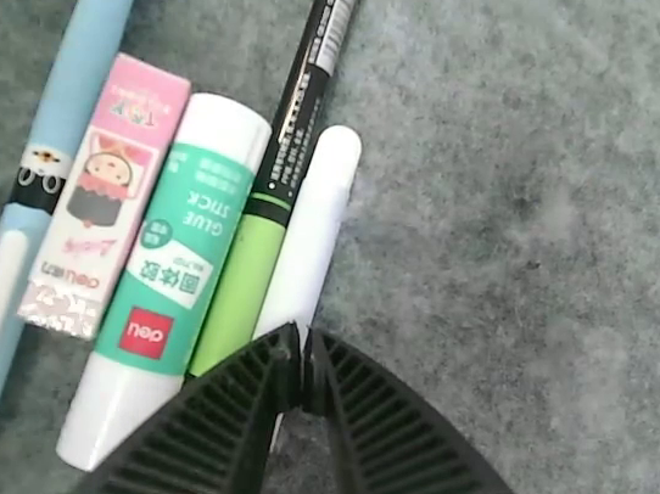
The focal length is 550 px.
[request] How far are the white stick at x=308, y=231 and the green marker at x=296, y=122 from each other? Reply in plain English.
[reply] Looks like 2.7 centimetres.
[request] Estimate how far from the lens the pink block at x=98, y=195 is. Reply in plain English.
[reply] It's about 11.9 centimetres away.
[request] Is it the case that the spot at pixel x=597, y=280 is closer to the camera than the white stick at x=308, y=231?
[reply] no
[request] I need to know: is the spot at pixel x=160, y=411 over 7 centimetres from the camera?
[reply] yes
